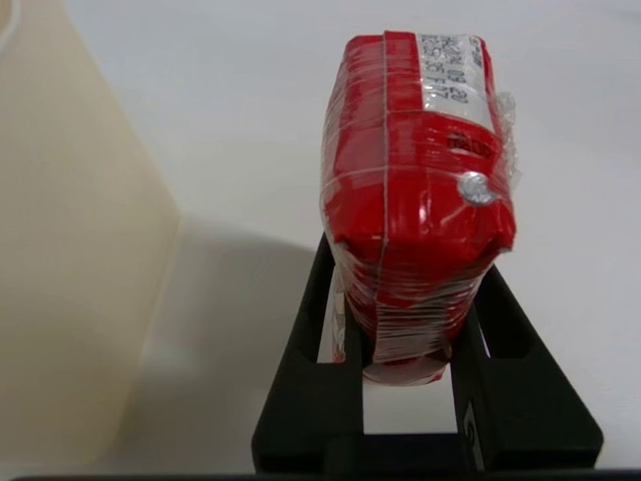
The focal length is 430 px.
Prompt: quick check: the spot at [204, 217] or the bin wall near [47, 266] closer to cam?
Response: The bin wall near [47, 266].

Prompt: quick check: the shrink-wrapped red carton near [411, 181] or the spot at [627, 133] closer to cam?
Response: The shrink-wrapped red carton near [411, 181].

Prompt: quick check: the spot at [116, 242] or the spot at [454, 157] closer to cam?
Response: The spot at [454, 157].

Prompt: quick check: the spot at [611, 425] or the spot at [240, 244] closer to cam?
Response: The spot at [611, 425].

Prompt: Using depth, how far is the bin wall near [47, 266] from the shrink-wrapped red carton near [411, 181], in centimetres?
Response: 10.7 centimetres.

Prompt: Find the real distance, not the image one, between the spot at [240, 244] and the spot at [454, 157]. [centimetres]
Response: 15.2 centimetres.

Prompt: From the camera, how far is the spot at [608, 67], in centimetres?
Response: 24.1 centimetres.

